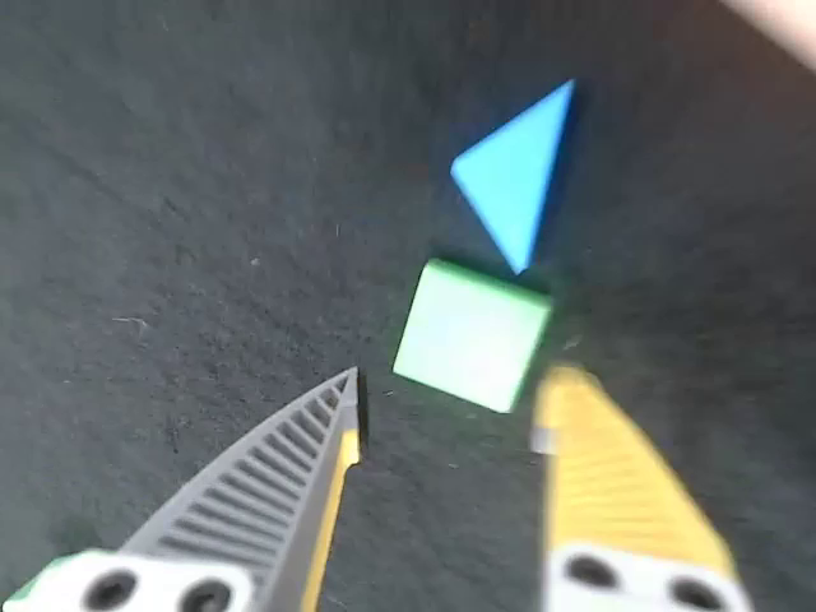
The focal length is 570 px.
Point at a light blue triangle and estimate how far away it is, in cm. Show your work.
Position in the image: (522, 174)
Endpoints: (459, 154), (550, 178)
Apparent size = sqrt((550 - 459)^2 + (178 - 154)^2) = 94 px
Real size: about 2.4 cm
Depth = focal length * real size / apparent size = 570 * 2.4 / 94 = 14.6 cm
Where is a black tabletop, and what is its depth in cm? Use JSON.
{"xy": [191, 191], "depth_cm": 20.2}
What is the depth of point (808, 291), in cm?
14.4
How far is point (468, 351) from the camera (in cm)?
17.2
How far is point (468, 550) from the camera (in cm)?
20.9
